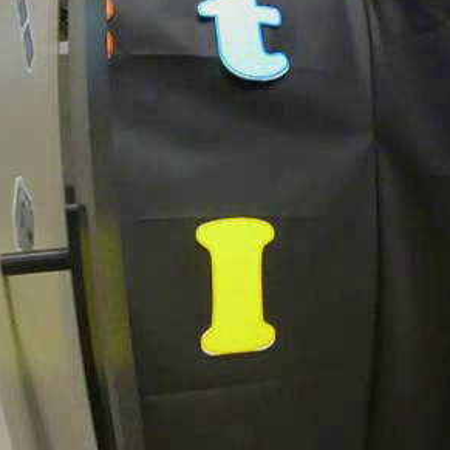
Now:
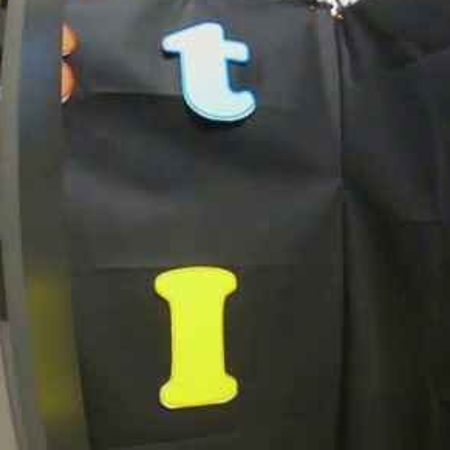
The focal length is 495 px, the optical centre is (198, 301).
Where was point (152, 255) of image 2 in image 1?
[193, 207]
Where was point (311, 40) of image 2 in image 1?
[341, 6]
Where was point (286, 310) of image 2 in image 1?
[322, 259]
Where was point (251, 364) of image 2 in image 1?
[288, 312]
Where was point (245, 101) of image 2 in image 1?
[278, 62]
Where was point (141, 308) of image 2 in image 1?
[183, 257]
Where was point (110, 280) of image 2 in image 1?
[154, 230]
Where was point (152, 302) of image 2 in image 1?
[193, 251]
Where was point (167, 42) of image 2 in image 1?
[202, 7]
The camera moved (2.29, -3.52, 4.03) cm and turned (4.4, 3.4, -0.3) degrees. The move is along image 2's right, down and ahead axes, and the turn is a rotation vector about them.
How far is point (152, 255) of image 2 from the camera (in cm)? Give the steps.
In image 1: (193, 207)
Lens distortion: too large to triangulate
Depth by eye ~ 98.6 cm
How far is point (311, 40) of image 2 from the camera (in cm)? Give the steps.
In image 1: (341, 6)
Lens distortion: too large to triangulate
Depth by eye ~ 107.6 cm
